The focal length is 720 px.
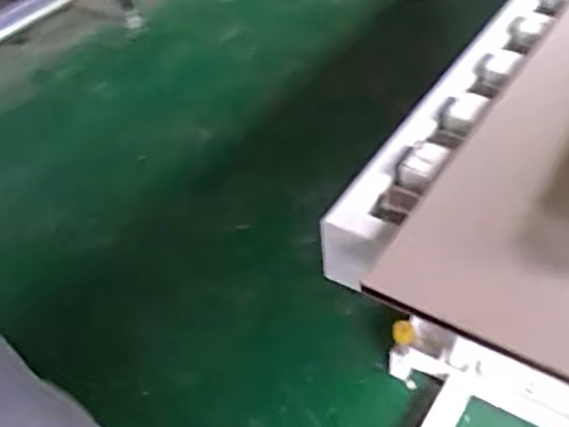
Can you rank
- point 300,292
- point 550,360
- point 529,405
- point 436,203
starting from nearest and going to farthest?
point 550,360 → point 436,203 → point 529,405 → point 300,292

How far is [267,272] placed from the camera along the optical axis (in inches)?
76.47

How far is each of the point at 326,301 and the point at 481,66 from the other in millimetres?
793

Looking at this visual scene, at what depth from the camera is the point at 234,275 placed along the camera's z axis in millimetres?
1954

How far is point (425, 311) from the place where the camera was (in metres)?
0.905

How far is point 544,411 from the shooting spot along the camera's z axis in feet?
5.147

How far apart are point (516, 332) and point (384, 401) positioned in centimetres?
82.2

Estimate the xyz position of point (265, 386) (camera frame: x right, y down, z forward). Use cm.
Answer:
(-4.0, 40.1, 171.7)

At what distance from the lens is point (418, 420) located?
160.6 centimetres

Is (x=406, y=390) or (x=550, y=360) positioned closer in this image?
(x=550, y=360)

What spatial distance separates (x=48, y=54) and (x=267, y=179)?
3.162ft

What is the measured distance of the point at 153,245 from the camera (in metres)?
2.027

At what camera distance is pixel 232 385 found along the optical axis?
5.676ft

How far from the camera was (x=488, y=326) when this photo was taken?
882 mm

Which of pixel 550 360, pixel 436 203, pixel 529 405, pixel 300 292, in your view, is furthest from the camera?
pixel 300 292

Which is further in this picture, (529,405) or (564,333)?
(529,405)

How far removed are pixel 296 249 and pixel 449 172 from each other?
90.0 centimetres

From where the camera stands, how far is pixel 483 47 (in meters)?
1.355

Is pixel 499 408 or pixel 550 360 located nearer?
pixel 550 360

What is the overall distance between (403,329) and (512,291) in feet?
2.294

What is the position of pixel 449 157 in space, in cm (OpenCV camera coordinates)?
(26.6, -9.0, 113.8)

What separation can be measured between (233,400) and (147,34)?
1438 mm

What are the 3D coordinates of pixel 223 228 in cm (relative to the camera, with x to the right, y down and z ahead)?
(-16.5, 4.0, 204.9)
